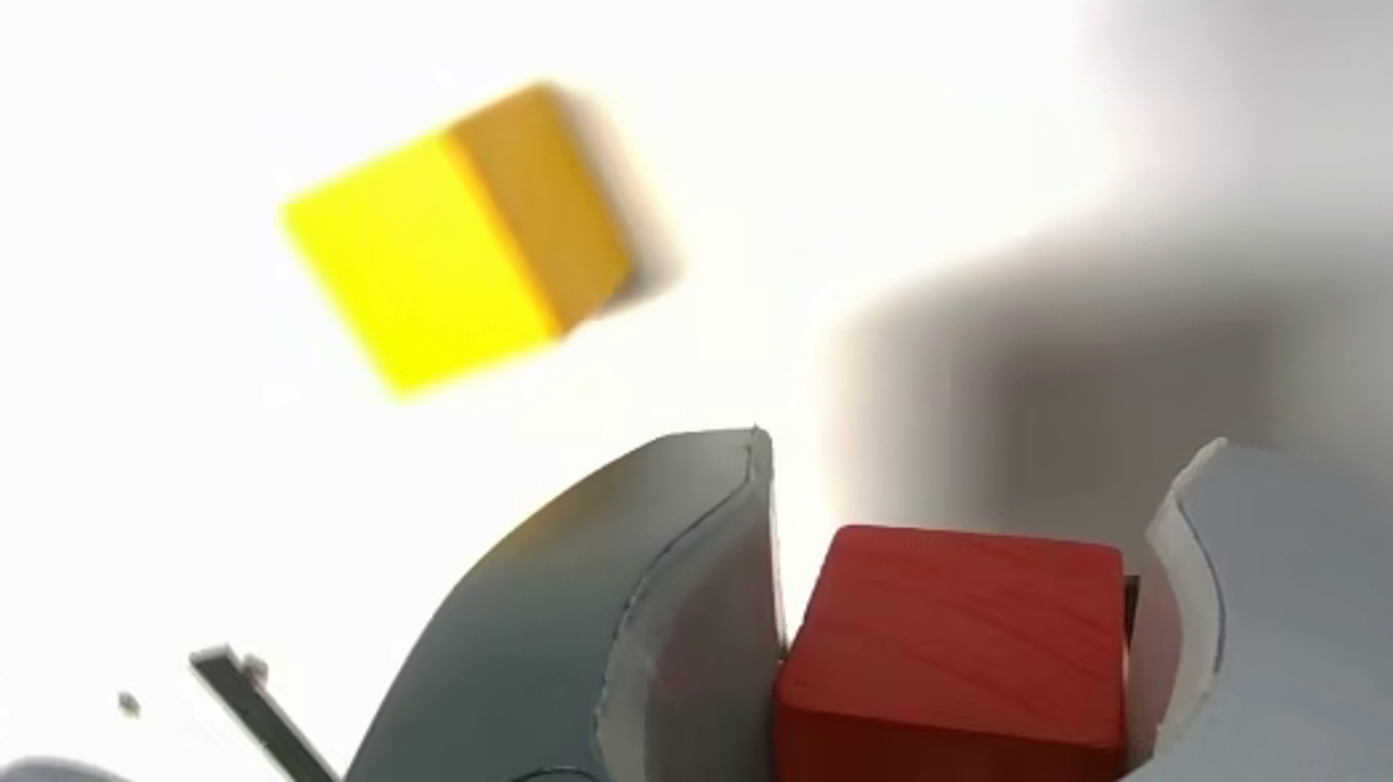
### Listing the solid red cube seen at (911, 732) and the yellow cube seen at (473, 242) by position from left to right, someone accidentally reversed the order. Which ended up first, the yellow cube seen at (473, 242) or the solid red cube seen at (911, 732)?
the solid red cube

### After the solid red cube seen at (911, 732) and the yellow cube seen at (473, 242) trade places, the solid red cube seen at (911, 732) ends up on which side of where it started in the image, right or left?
left

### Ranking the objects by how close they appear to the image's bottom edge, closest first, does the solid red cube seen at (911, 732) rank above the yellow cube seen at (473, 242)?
yes

